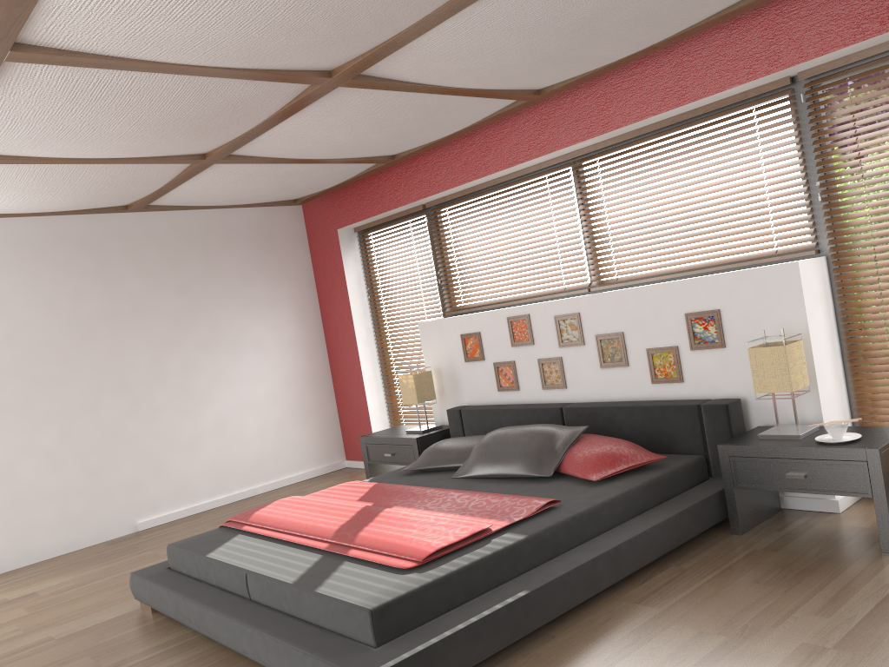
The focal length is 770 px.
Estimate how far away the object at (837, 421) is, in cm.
328.4
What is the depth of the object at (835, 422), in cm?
327.6
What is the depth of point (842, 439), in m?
3.280
